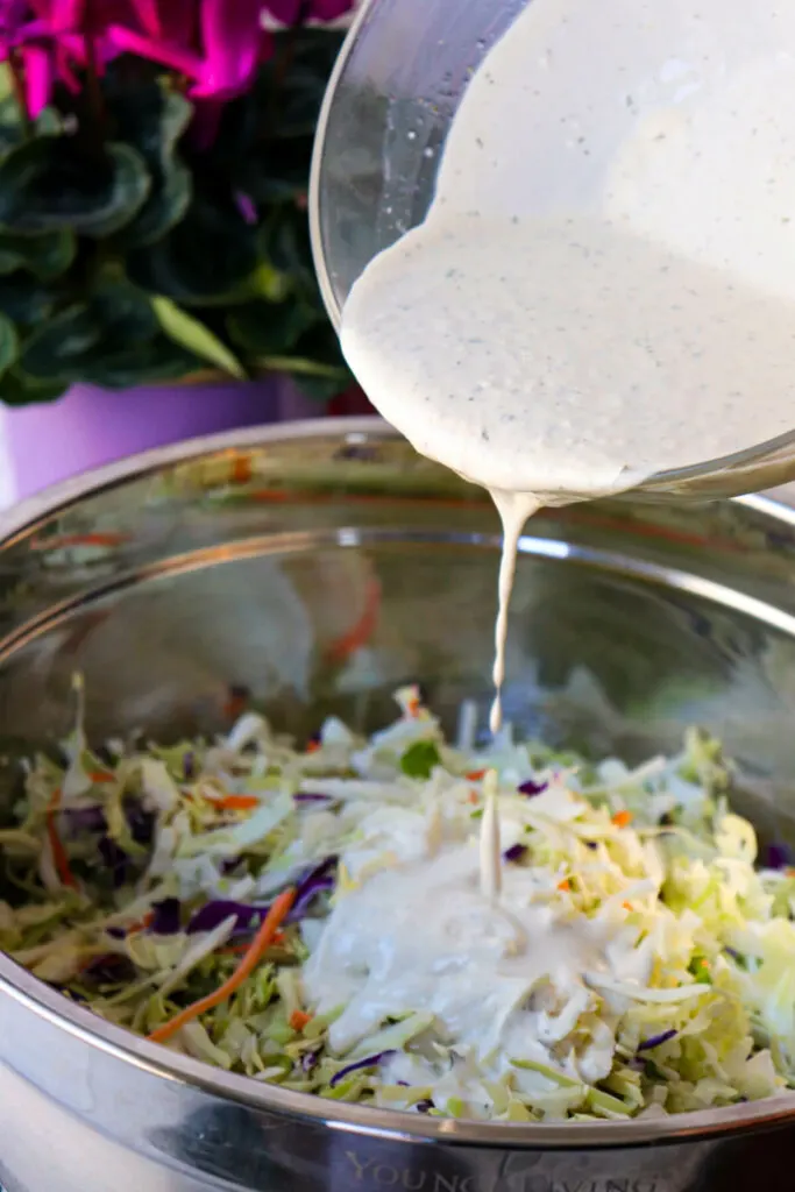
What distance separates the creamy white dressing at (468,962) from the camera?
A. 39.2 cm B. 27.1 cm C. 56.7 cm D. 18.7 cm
C. 56.7 cm
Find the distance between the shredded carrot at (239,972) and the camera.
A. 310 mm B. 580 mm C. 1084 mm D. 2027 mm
B. 580 mm
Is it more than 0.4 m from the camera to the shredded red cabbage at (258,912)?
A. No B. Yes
B. Yes
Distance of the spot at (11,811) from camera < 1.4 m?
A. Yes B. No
A. Yes
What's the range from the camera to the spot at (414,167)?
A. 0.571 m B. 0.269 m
A. 0.571 m
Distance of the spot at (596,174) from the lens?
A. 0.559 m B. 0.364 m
A. 0.559 m
